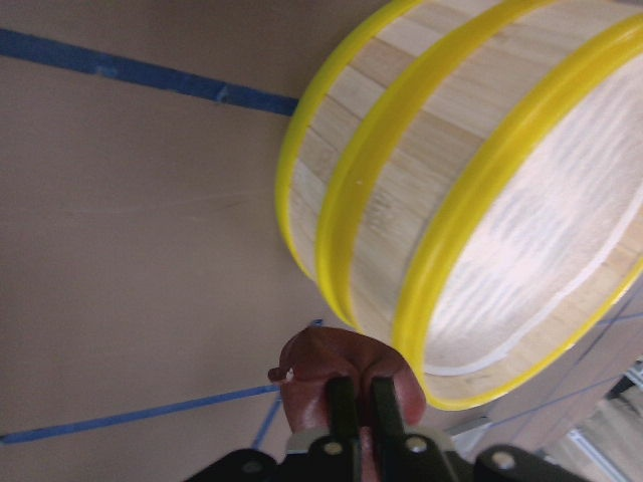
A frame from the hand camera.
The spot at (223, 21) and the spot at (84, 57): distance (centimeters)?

6.4 cm or so.

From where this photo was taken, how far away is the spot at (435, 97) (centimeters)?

Approximately 20.3 cm.

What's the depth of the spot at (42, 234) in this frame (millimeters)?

The spot at (42, 234) sits about 241 mm away.

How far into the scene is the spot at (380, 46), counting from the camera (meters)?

It's 0.234 m away.

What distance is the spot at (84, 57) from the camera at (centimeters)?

Approximately 19.8 cm.

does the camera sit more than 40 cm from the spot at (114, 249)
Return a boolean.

False

